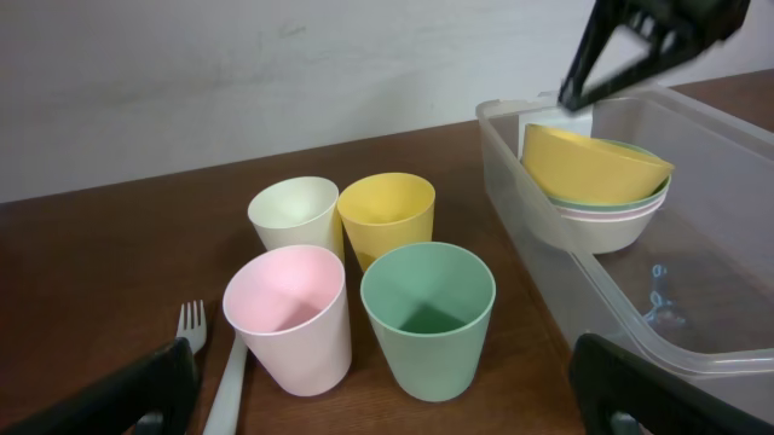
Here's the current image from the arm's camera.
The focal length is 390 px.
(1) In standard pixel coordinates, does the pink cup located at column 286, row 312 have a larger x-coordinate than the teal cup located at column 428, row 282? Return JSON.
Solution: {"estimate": "no"}
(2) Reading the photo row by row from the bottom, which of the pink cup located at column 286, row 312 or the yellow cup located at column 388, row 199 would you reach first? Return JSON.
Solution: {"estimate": "the pink cup"}
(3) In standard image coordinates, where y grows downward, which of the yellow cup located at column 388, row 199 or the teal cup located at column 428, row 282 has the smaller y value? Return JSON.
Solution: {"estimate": "the yellow cup"}
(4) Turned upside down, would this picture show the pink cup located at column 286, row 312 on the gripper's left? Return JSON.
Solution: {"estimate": "no"}
